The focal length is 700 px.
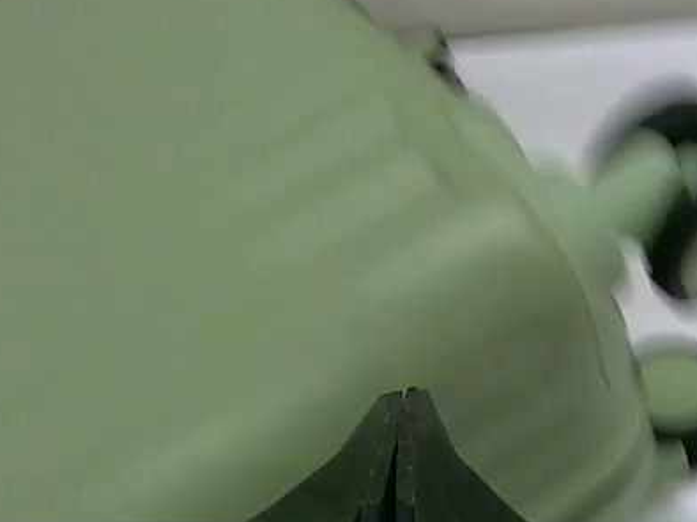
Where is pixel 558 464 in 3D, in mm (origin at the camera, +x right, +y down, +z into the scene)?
(67, 66, 215)

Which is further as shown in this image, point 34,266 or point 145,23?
point 145,23

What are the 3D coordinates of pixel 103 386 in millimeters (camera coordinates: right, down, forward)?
(-63, 33, 187)

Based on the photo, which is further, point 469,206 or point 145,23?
point 145,23

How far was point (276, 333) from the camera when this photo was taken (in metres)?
0.179

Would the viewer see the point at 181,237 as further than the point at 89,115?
No

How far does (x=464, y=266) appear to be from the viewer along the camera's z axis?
0.575 feet

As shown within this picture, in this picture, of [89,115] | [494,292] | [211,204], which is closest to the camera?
[494,292]

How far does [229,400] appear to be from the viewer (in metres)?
0.171

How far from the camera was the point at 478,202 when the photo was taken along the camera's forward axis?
185 mm

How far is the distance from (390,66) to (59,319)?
0.130 metres

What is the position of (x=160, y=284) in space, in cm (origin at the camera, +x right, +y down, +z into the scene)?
(-5.2, 0.7, 20.4)

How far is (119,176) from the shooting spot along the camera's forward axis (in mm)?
242

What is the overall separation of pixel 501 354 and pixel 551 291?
2.1 cm

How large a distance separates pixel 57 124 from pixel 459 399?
0.184 meters

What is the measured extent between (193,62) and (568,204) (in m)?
0.152

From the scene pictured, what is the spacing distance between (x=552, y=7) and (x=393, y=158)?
1.485 feet

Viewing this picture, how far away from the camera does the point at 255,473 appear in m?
0.163

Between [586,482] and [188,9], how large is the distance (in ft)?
0.788

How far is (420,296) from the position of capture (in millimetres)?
174

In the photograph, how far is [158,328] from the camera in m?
0.194

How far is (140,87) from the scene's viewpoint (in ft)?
0.893

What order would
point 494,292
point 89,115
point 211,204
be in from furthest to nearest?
point 89,115, point 211,204, point 494,292
